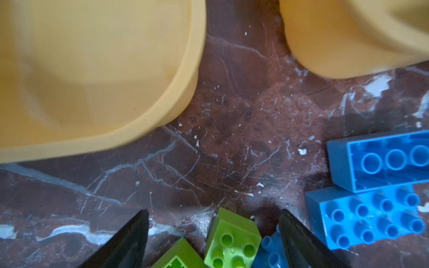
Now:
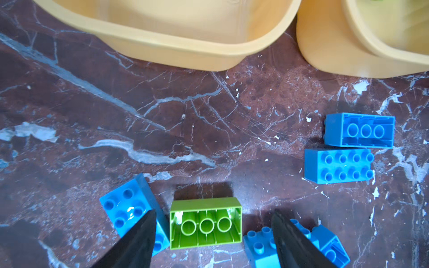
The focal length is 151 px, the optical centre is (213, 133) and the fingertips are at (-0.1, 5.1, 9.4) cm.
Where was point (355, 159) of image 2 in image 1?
[384, 207]
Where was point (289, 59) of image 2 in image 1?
[257, 80]
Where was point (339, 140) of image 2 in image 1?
[351, 183]
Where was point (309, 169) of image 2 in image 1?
[317, 220]
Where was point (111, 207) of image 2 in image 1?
out of view
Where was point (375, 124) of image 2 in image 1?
[412, 144]
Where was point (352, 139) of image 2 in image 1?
[373, 178]
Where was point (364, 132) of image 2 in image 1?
[394, 162]
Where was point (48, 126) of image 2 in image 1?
[6, 223]
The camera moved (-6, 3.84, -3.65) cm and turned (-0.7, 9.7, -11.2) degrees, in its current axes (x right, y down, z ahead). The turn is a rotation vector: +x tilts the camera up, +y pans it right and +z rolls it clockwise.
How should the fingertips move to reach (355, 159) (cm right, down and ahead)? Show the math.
In image 1: (384, 207)
Lens distortion: small
Without the rotation = (384, 207) rotated by (0.7, -9.7, 11.2) degrees = (320, 219)
Parallax in y = 219 - 159 = 60 px
Pixels from centre = 219 - 133 = 86 px
Depth = (focal length * move down - pixels from centre * move ahead) / parallax = (151 * 3.84 - 86 * (-3.65)) / 60 = (579.84 - (-313.9)) / 60 = 893.74 / 60 = 14.9 cm
Right of the camera ~ 14.0 cm
Down from the camera ~ 2.4 cm
From the fingertips = (right, down, depth) - fingertips = (14.0, 2.4, 14.9) - (-0.1, 5.1, 9.4) = (14.1, -2.7, 5.5) cm
Would the fingertips close on that exact spot? no
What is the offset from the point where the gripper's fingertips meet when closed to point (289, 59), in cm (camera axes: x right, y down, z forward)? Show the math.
In image 1: (257, 80)
Lens distortion: small
Without the rotation = (257, 80) rotated by (0.7, -9.7, 11.2) degrees = (240, 87)
Parallax in x = 240 - 289 = -49 px
Pixels from centre = 240 - 213 = 27 px
Depth = (focal length * move right - pixels from centre * move ahead) / parallax = (151 * (-6) - 27 * (-3.65)) / (-49) = (-906 - (-98.55)) / (-49) = -807.45 / (-49) = 16.5 cm
Right of the camera ~ 8.2 cm
Down from the camera ~ -7.5 cm
From the fingertips = (right, down, depth) - fingertips = (8.2, -7.5, 16.5) - (-0.1, 5.1, 9.4) = (8.3, -12.6, 7.1) cm
Would the fingertips close on that exact spot? no
